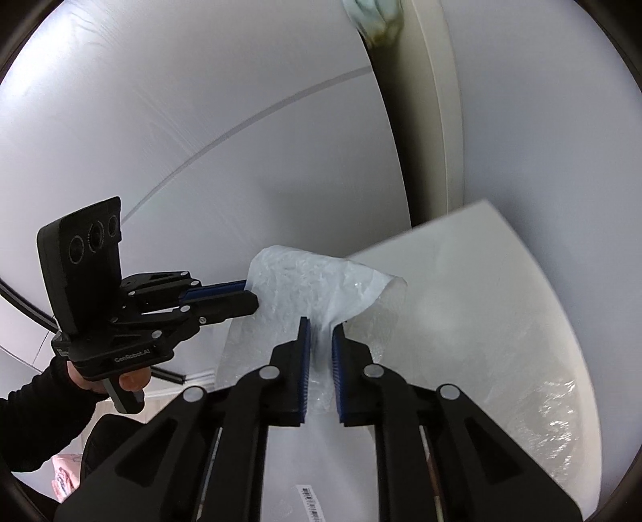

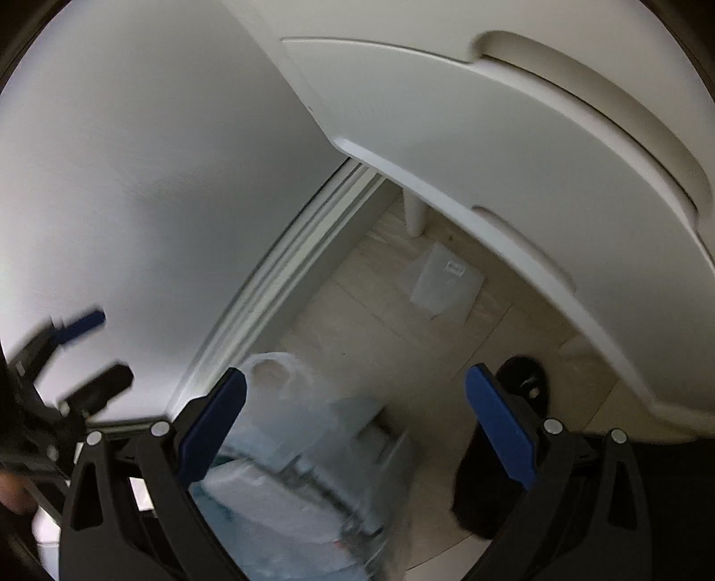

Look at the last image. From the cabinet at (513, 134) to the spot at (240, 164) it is 33.3 cm.
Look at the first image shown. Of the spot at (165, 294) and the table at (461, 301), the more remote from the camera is the table at (461, 301).
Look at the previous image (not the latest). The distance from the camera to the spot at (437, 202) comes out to 38.3 cm.
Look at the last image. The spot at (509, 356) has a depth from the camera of 38.7 cm.
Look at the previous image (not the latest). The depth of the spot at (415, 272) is 20.4 cm.
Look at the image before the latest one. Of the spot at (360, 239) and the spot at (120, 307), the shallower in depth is the spot at (120, 307).
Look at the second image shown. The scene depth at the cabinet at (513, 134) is 8.8 cm.
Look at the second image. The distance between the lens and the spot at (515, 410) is 7.5 cm.
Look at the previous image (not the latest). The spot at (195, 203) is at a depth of 30.6 cm.
